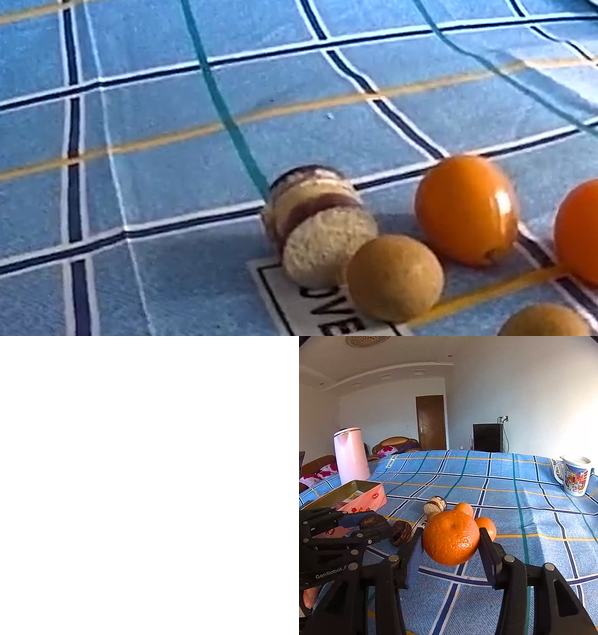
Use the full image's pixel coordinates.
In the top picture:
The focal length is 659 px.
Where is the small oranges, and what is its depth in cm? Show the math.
Position in the image: (466, 207)
Opposite edges: (443, 162), (494, 264)
Size in pixels = sqrt((494 - 443)**2 + (264 - 162)**2) = 114 px
Real size ~ 3.8 cm
Distance from the camera = focal length * real size / size in pixels = 659 * 3.8 / 114 = 22.0 cm
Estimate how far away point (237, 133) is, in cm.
30.8
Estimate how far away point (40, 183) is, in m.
0.28
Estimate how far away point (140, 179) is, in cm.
27.7
